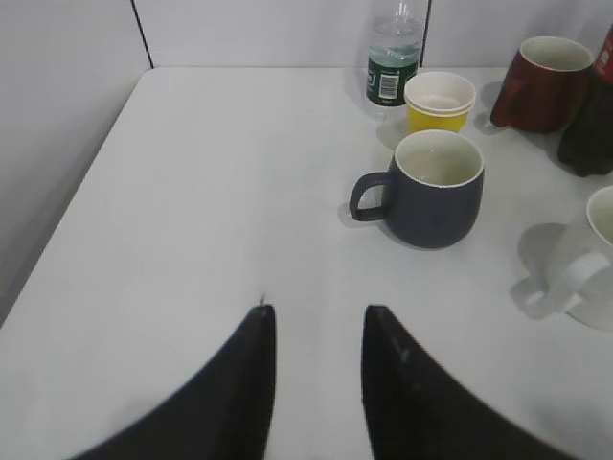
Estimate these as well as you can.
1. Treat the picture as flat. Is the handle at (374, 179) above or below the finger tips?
Above
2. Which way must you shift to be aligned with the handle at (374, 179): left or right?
Right
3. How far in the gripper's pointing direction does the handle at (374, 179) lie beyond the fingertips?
30.4 cm
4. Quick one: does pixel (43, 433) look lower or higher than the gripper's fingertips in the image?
Lower
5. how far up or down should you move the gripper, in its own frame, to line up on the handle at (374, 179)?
4.6 cm down
